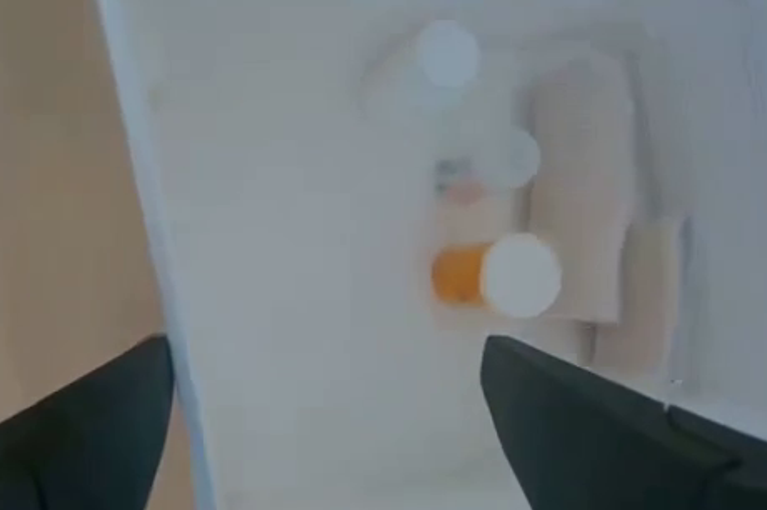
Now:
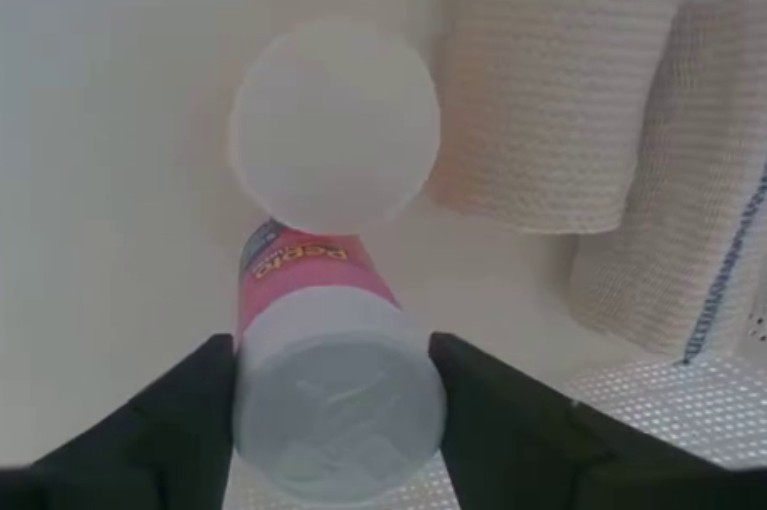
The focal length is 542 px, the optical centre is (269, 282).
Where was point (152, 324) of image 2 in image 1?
[365, 382]
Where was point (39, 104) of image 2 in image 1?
[323, 267]
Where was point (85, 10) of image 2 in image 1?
[347, 227]
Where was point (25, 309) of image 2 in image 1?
[299, 375]
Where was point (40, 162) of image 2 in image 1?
[320, 294]
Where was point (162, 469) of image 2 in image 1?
on the gripper
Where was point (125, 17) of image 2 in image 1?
[364, 230]
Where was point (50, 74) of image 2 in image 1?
[329, 253]
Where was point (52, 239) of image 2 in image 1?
[321, 334]
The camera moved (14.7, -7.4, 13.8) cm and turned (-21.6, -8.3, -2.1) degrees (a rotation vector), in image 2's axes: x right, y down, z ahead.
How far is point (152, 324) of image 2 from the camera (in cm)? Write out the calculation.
In image 1: (365, 382)
Lens distortion: small
Without the rotation = (365, 382) rotated by (21.6, 8.3, 2.1) degrees = (450, 180)
Disparity in x = 450 − 152 = 298 px
Pixels from centre = 450 − 269 = 181 px
Depth = (focal length × move right − pixels from centre × move ahead) ÷ disparity = (542 × 14.7 − 181 × 13.8) ÷ 298 = (7967.4 − 2497.8) ÷ 298 = 5469.6 ÷ 298 = 18.4 cm
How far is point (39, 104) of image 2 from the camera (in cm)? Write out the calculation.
In image 1: (323, 267)
Lens distortion: small
Without the rotation = (323, 267) rotated by (21.6, 8.3, 2.1) degrees = (418, 50)
Disparity in x = 418 − 39 = 379 px
Pixels from centre = 418 − 269 = 149 px
Depth = (focal length × move right − pixels from centre × move ahead) ÷ disparity = (542 × 14.7 − 149 × 13.8) ÷ 379 = (7967.4 − 2056.2) ÷ 379 = 5911.2 ÷ 379 = 15.6 cm
